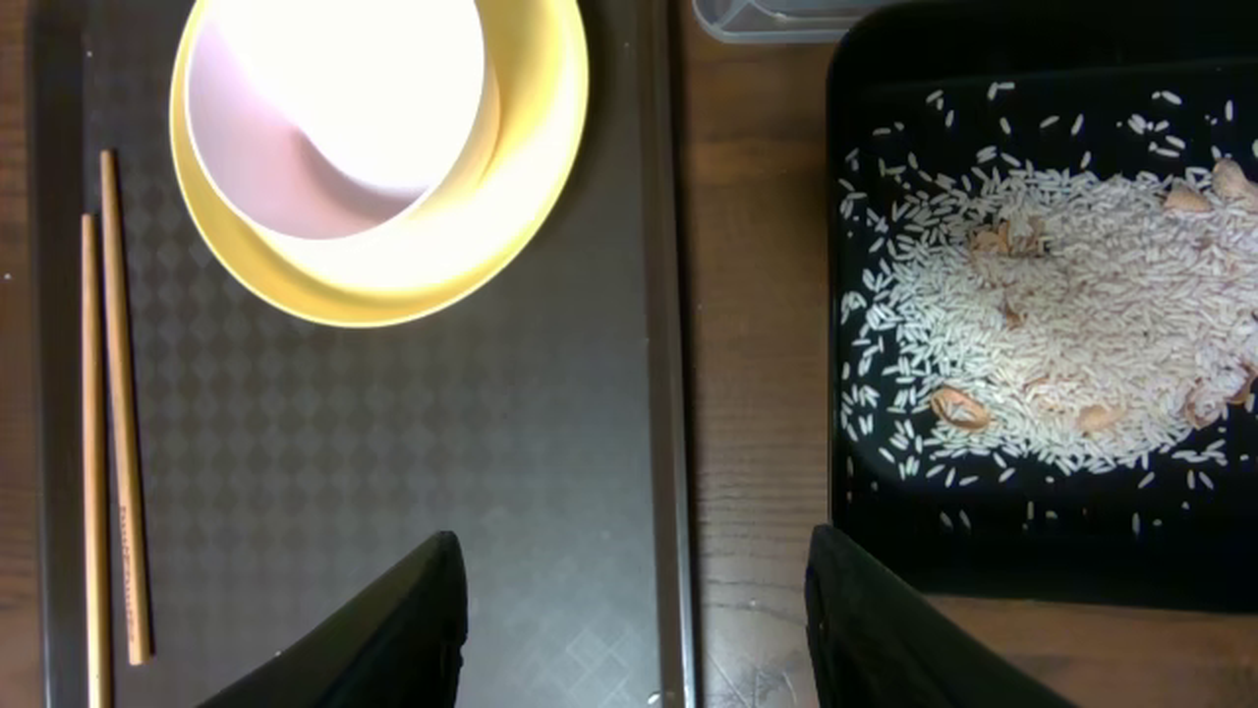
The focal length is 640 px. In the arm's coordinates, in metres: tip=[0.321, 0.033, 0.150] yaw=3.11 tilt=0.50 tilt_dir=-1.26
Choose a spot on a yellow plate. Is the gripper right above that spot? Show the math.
Yellow plate: pixel (447, 252)
Spot straight below the gripper: (698, 456)
Gap right in the image ≈ -0.104 m
Gap up in the image ≈ 0.083 m
Image right, in the arm's axes = (cos(yaw), sin(yaw)) = (cos(3.11), sin(3.11)) = (-1.000, 0.032)
Image up, in the arm's axes = (-sin(yaw), cos(yaw)) = (-0.032, -1.000)
Move = gap right × image right + gap up × image up = -0.104 × (-1.000, 0.032) + 0.083 × (-0.032, -1.000) = (0.101, -0.086) m
Target = tip + move = (0.321, 0.033) + (0.101, -0.086) = (0.422, -0.053) m
Length of the move = √(0.101² + (-0.086)²) = 0.133 m
Lined up (within 0.02 m)? 0.133 ≥ 0.02, so no
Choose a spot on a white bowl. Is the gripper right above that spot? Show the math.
White bowl: pixel (343, 91)
Spot straight below the gripper: (698, 456)
Gap right in the image ≈ -0.153 m
Gap up in the image ≈ 0.155 m
Image right, in the arm's axes = (cos(yaw), sin(yaw)) = (cos(3.11), sin(3.11)) = (-1.000, 0.032)
Image up, in the arm's axes = (-sin(yaw), cos(yaw)) = (-0.032, -1.000)
Move = gap right × image right + gap up × image up = -0.153 × (-1.000, 0.032) + 0.155 × (-0.032, -1.000) = (0.148, -0.160) m
Target = tip + move = (0.321, 0.033) + (0.148, -0.160) = (0.469, -0.127) m
Length of the move = √(0.148² + (-0.160)²) = 0.218 m
Lined up (within 0.02 m)? 0.218 ≥ 0.02, so no
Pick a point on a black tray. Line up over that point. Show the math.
Black tray: pixel (1089, 58)
Spot straight below the gripper: (698, 456)
Gap right in the image ≈ 0.135 m
Gap up in the image ≈ 0.141 m
Image right, in the arm's axes = (cos(yaw), sin(yaw)) = (cos(3.11), sin(3.11)) = (-1.000, 0.032)
Image up, in the arm's axes = (-sin(yaw), cos(yaw)) = (-0.032, -1.000)
Move = gap right × image right + gap up × image up = 0.135 × (-1.000, 0.032) + 0.141 × (-0.032, -1.000) = (-0.140, -0.137) m
Target = tip + move = (0.321, 0.033) + (-0.140, -0.137) = (0.181, -0.104) m
Length of the move = √((-0.140)² + (-0.137)²) = 0.196 m
Lined up before moving (within 0.02 m)? 0.196 ≥ 0.02, so no
